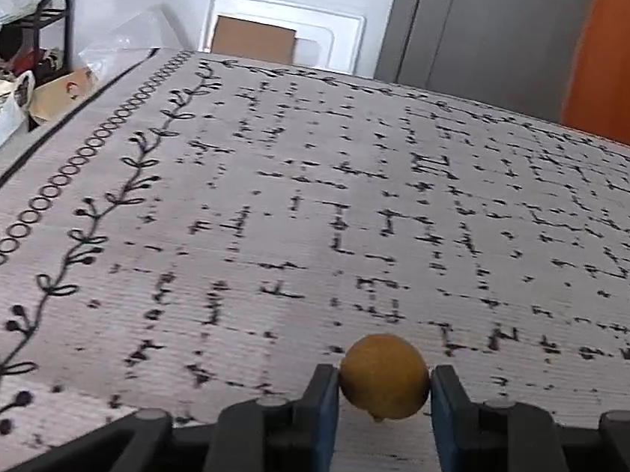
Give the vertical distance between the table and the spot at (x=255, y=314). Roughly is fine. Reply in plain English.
It's 0 mm up.

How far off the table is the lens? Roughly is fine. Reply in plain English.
The camera is at 143 mm.

